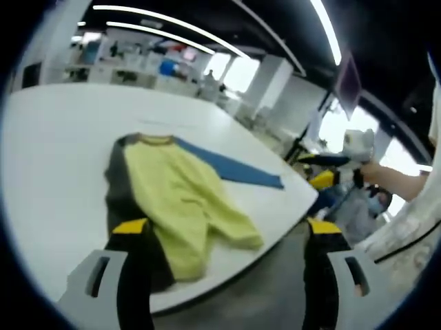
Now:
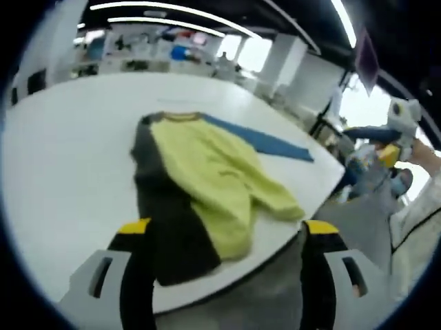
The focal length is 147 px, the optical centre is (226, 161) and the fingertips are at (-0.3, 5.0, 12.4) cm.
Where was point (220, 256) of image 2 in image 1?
[174, 276]
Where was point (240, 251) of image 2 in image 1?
[194, 274]
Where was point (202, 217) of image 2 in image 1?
[161, 240]
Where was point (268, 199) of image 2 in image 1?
[227, 228]
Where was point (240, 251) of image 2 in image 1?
[195, 274]
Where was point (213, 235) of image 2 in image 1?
[170, 257]
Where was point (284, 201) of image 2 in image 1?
[244, 230]
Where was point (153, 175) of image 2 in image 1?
[121, 198]
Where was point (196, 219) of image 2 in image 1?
[156, 241]
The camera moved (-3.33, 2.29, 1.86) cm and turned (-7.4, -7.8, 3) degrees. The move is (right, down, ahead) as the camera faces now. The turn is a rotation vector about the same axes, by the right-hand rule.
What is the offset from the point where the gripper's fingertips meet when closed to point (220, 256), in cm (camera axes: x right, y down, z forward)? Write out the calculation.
In image 1: (174, 276)
Lens distortion: too large to triangulate
Estimated depth ≈ 16.9 cm
Right of the camera ≈ -0.8 cm
Down from the camera ≈ 12.8 cm
Offset = (right, down, depth) − fingertips = (-0.8, 12.8, 16.9) − (-0.3, 5.0, 12.4) = (-0.5, 7.8, 4.5) cm
Between the fingers? no
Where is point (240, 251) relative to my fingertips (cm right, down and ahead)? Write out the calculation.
In image 1: (194, 274)
Lens distortion: too large to triangulate
Estimated depth ≈ 17.5 cm
Right of the camera ≈ 1.9 cm
Down from the camera ≈ 12.4 cm
Offset = (right, down, depth) − fingertips = (1.9, 12.4, 17.5) − (-0.3, 5.0, 12.4) = (2.2, 7.4, 5.1) cm
Between the fingers? no
